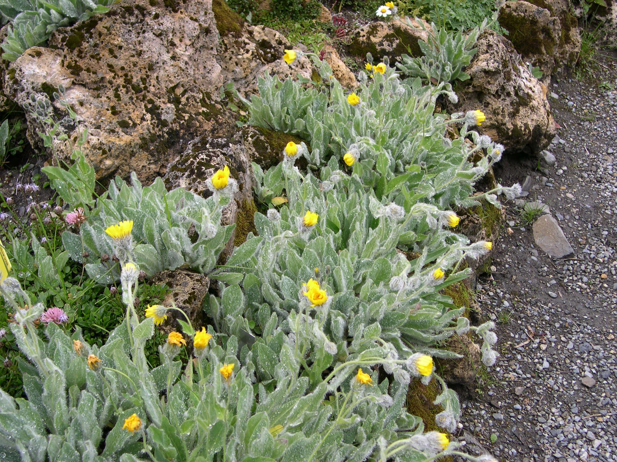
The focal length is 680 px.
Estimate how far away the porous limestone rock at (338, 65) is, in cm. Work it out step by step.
Opposite edges: (323, 47), (354, 88)
Real span: about 13.0 cm
Span in pixels = sqrt((354 - 323)^2 + (88 - 47)^2) = 51 px
Distance = focal length * real span / span in pixels = 680 * 13.0 / 51 = 173.3 cm
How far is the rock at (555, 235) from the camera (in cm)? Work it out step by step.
Opposite edges: (538, 218), (561, 257)
Real span: about 11.2 cm
Span in pixels = sqrt((561 - 538)^2 + (257 - 218)^2) = 45 px
Distance = focal length * real span / span in pixels = 680 * 11.2 / 45 = 169.2 cm
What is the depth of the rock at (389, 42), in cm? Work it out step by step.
Opposite edges: (348, 47), (426, 36)
Real span: about 21.5 cm
Span in pixels = sqrt((426 - 348)^2 + (47 - 36)^2) = 79 px
Distance = focal length * real span / span in pixels = 680 * 21.5 / 79 = 185.1 cm
